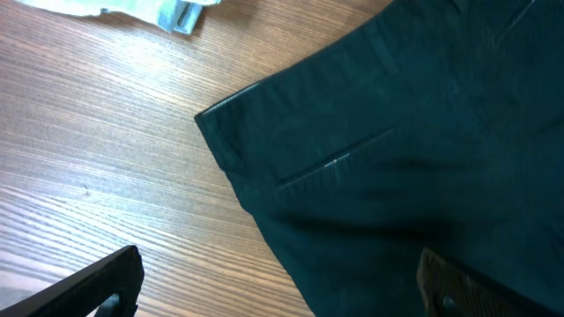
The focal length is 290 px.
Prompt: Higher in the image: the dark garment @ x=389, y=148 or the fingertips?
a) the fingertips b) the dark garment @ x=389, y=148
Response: b) the dark garment @ x=389, y=148

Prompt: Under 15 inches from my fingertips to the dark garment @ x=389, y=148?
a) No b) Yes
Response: b) Yes

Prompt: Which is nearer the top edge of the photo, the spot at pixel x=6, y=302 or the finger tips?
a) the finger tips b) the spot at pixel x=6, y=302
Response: a) the finger tips

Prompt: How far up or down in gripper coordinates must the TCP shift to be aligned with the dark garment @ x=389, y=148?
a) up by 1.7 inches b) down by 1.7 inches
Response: b) down by 1.7 inches

